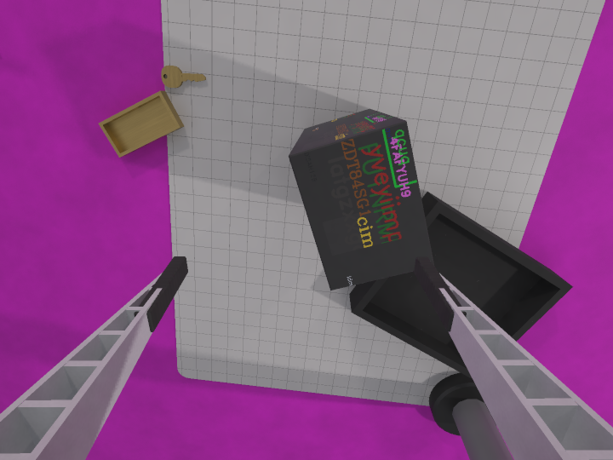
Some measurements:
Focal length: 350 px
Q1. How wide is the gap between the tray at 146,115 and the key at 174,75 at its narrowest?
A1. about 0.5 centimeters

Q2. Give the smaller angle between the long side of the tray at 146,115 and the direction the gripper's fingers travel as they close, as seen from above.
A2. about 25°

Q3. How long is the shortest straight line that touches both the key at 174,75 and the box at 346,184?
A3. about 10.3 centimeters

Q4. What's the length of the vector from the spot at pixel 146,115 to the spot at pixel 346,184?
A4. about 24.9 centimeters

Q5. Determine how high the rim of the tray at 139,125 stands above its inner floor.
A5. about 0.8 centimeters

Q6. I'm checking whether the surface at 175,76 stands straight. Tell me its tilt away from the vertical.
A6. about 89°

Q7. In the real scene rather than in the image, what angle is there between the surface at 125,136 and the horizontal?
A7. about 0°

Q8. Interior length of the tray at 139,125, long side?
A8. about 6.6 centimeters

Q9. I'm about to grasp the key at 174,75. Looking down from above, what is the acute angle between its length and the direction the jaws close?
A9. about 2°

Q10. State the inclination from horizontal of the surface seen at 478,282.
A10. about 0°

